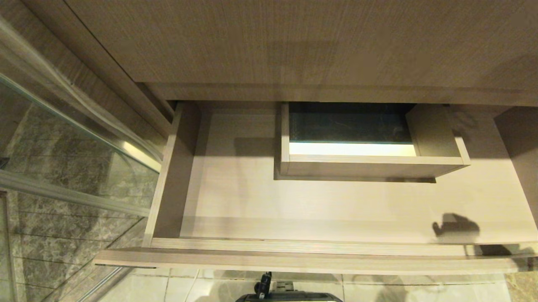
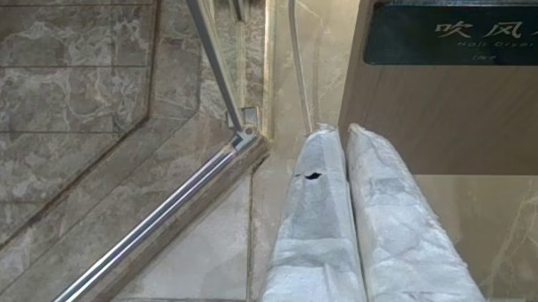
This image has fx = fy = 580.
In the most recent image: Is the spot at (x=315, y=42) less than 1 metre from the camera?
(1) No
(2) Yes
2
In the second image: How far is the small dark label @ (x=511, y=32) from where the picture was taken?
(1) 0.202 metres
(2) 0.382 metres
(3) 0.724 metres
1
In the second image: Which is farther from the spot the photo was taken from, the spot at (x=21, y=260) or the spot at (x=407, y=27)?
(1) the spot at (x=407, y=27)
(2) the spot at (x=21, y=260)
2
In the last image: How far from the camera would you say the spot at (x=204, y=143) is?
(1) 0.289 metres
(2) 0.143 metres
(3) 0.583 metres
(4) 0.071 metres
3
